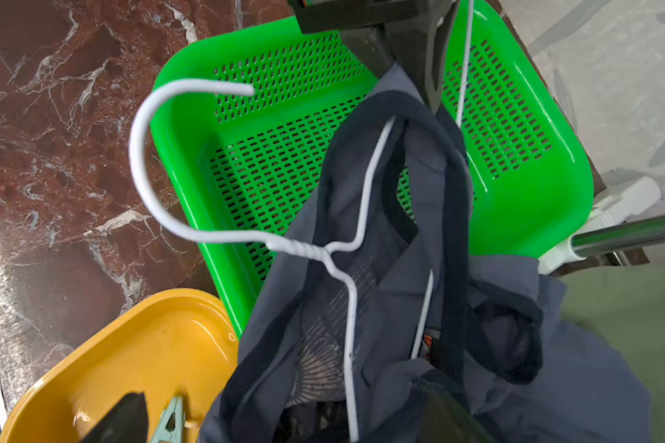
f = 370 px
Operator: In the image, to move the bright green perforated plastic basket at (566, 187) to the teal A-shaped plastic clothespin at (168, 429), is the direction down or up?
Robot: Down
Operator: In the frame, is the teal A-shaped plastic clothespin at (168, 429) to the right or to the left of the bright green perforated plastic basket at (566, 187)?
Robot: Left
